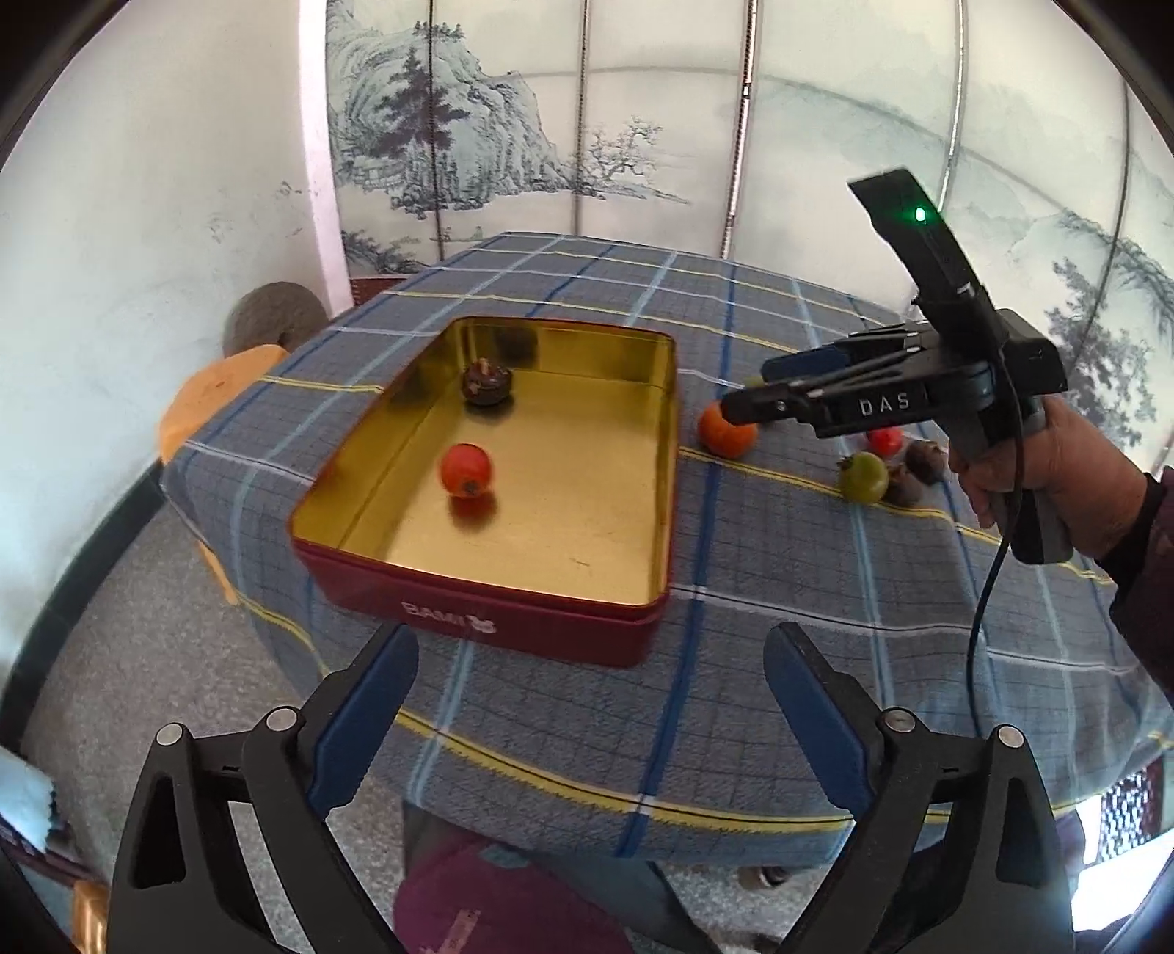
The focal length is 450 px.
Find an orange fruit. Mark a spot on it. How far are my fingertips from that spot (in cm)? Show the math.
Where the fingertips would meet: at (588, 615), depth ~ 13.1 cm
Orange fruit: at (723, 437), depth ~ 27.9 cm
Forward = object depth - fingertip depth = 27.9 - 13.1 = 14.8 cm
Right of the fingertips ~ 8.7 cm
Down from the fingertips ~ -7.3 cm
Total distance = sqrt(forward**2 + right**2 + down**2) = sqrt(14.8**2 + 8.7**2 + (-7.3)**2) = 18.7 cm
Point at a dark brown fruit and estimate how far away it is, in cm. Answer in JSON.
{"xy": [486, 384], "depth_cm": 31.1}
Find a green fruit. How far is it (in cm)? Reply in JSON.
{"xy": [864, 478], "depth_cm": 25.1}
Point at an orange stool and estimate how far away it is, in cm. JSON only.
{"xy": [213, 397], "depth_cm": 62.8}
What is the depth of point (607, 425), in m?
0.313
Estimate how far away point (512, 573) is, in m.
0.225
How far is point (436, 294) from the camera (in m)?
0.494
